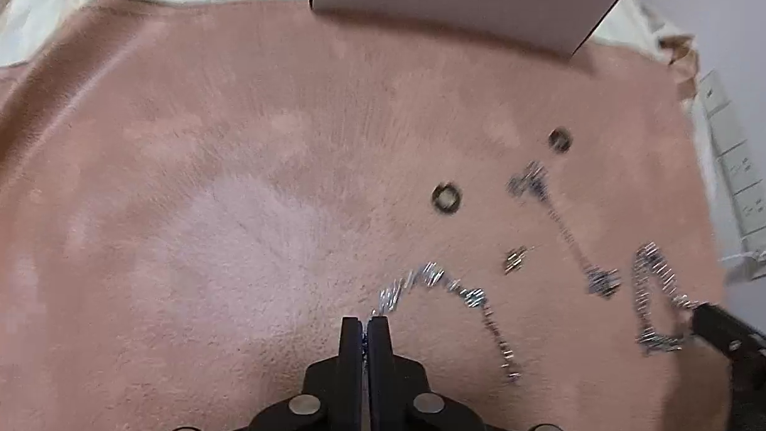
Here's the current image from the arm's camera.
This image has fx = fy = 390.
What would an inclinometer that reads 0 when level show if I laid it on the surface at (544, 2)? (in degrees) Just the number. 90
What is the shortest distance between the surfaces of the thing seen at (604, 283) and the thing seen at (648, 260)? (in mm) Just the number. 13
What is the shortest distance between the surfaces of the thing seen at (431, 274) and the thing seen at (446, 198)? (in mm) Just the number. 25
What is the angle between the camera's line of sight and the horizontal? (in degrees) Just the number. 68
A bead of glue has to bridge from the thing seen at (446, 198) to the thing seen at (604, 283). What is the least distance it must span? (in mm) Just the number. 29
